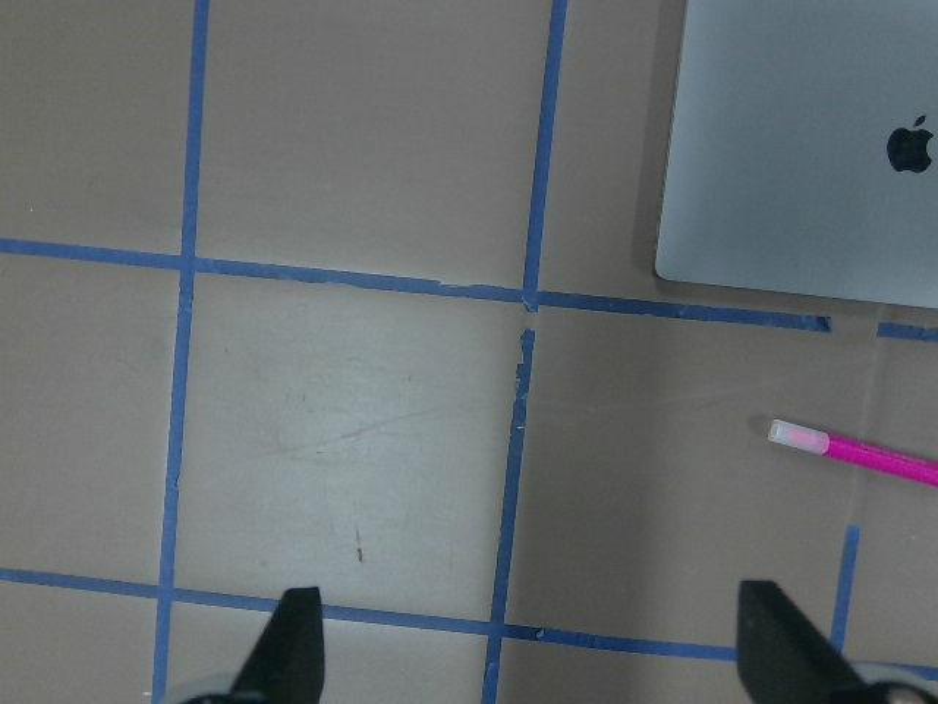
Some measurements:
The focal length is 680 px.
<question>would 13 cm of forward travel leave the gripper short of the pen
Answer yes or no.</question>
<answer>yes</answer>
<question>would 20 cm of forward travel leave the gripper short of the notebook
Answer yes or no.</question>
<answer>yes</answer>
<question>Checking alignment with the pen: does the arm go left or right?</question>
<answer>right</answer>
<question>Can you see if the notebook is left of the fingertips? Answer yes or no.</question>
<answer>no</answer>
